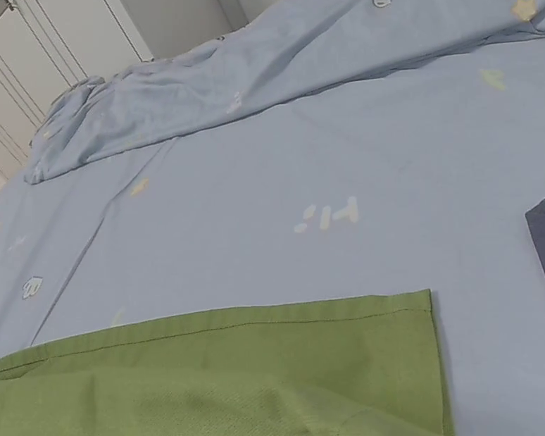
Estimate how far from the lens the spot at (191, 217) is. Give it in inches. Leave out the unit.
14.3

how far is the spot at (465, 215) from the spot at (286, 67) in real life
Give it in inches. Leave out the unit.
13.7

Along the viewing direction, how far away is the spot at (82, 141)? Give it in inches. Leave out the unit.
29.1

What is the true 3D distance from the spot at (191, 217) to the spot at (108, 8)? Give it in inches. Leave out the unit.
42.6

